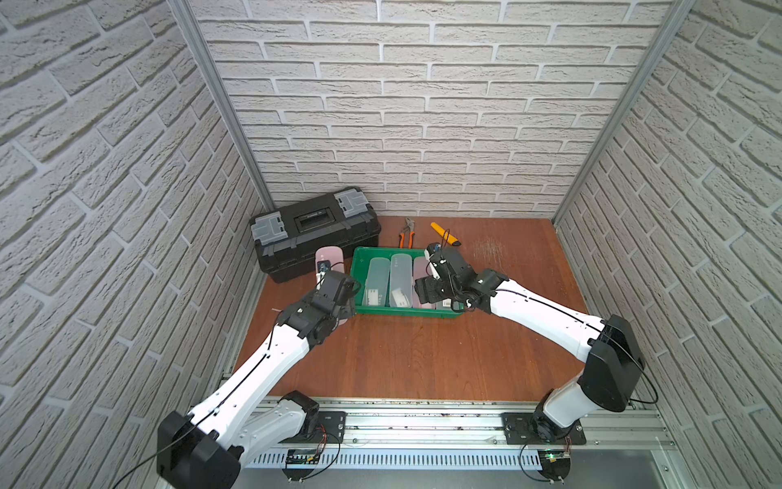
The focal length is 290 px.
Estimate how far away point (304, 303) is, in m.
0.565
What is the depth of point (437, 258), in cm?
64.5
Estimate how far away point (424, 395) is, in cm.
81.4
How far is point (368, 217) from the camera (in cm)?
100.2
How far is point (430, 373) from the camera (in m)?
0.850
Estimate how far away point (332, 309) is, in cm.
58.7
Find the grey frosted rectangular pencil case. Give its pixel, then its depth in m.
(447, 303), 0.927 m
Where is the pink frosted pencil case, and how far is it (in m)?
(335, 255), 0.830 m
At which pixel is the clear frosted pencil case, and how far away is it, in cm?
(374, 294), 98.5 cm
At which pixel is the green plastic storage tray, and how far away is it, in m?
(360, 256), 1.069 m
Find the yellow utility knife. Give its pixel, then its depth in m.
(451, 239), 1.154 m
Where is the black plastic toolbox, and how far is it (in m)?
(287, 240), 0.928 m
